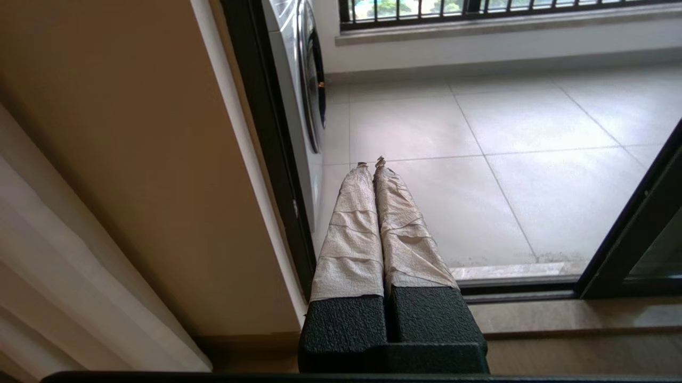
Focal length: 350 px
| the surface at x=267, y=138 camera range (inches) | 18.9 |
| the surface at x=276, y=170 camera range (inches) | 20.5 |
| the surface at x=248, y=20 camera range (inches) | 14.9 |
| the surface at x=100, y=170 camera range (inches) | 14.6 |
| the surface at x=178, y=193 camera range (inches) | 16.3 |
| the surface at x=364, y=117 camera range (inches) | 84.4 |
